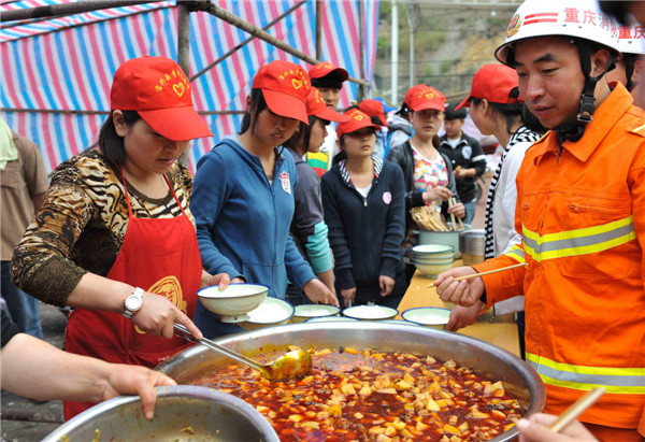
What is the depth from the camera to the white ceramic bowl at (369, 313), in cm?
258.2
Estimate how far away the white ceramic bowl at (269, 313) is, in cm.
229.3
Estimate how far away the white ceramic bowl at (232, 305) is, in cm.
200.0
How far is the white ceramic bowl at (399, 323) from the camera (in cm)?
213.7
